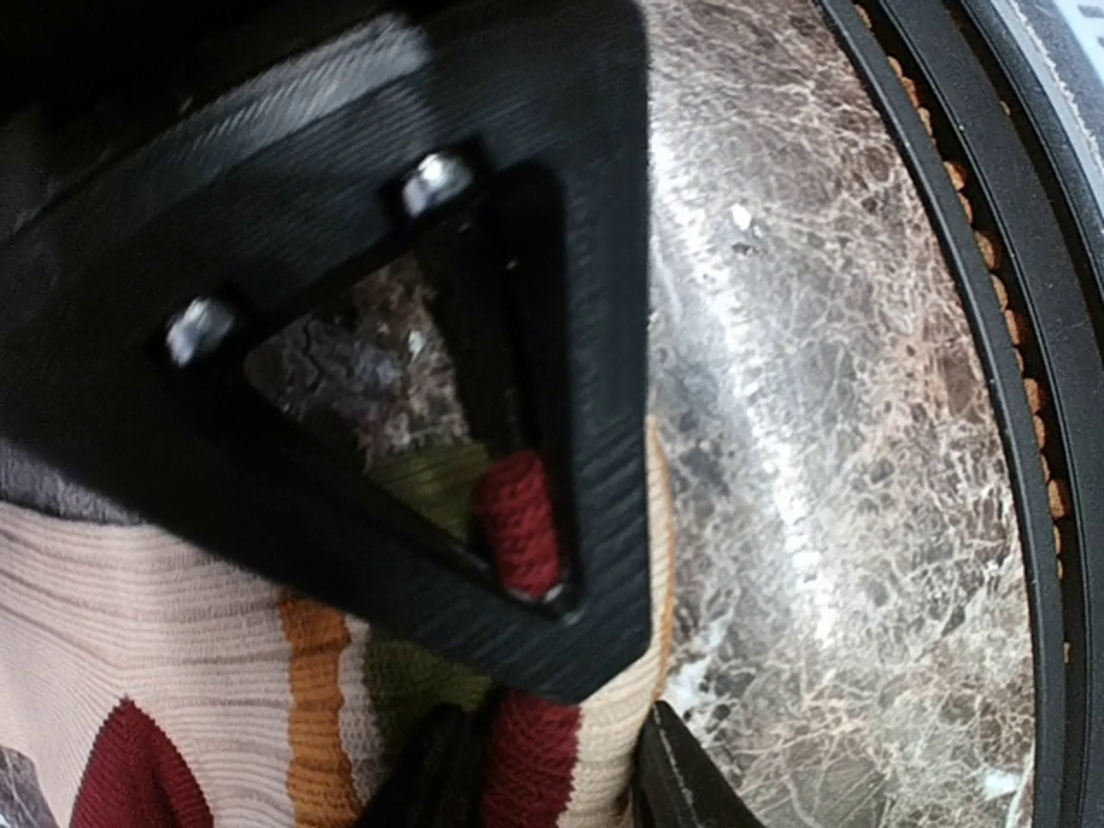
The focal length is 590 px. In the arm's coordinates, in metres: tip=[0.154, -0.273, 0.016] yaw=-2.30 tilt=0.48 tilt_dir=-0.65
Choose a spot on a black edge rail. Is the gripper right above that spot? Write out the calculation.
Black edge rail: at (925, 30)
Spot straight below the gripper: (552, 729)
Offset right in the image ≈ 0.092 m
Offset up in the image ≈ 0.146 m
Image right, in the arm's axes = (cos(yaw), sin(yaw)) = (cos(-2.30), sin(-2.30)) = (-0.666, -0.746)
Image up, in the arm's axes = (-sin(yaw), cos(yaw)) = (0.746, -0.666)
Move = offset right × image right + offset up × image up = 0.092 × (-0.666, -0.746) + 0.146 × (0.746, -0.666) = (0.048, -0.166) m
Goal = tip + move = (0.154, -0.273) + (0.048, -0.166) = (0.202, -0.439) m
Distance to move = √(0.048² + (-0.166)²) = 0.173 m
Lined up (within 0.02 m)? 0.173 ≥ 0.02, so no
